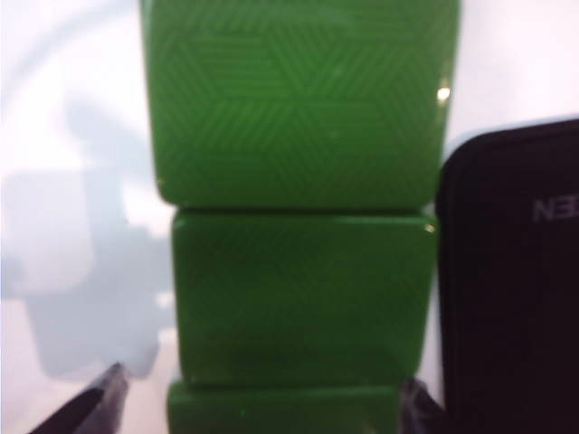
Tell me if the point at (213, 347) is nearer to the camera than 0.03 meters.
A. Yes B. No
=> B
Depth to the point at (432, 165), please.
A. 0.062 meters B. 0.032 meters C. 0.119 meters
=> A
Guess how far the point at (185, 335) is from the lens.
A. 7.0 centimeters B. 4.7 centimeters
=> A
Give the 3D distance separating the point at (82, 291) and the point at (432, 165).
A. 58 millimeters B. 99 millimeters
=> B
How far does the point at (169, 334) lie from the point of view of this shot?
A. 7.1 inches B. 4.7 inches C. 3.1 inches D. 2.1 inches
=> B
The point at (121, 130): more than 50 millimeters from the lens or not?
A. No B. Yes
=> B
